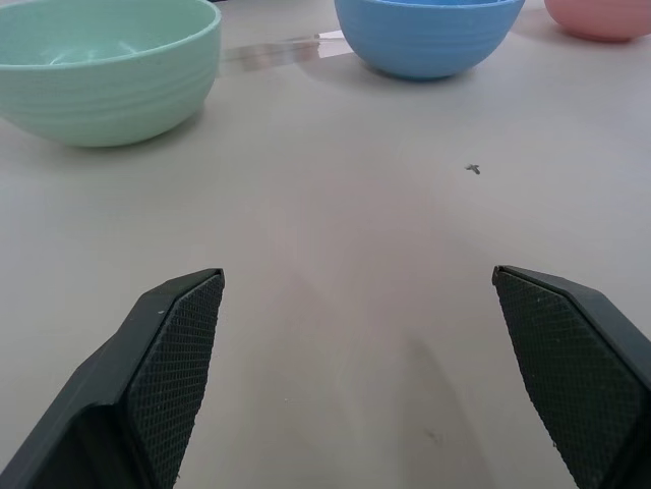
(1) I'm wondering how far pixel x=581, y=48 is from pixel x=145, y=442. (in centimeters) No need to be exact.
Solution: 44
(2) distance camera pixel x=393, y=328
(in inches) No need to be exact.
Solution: 5
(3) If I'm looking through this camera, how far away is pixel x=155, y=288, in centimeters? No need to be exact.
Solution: 8
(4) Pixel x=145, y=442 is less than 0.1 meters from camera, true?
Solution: Yes
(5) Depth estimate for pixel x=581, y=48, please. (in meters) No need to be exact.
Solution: 0.35
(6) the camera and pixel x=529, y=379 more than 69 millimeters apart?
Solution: Yes
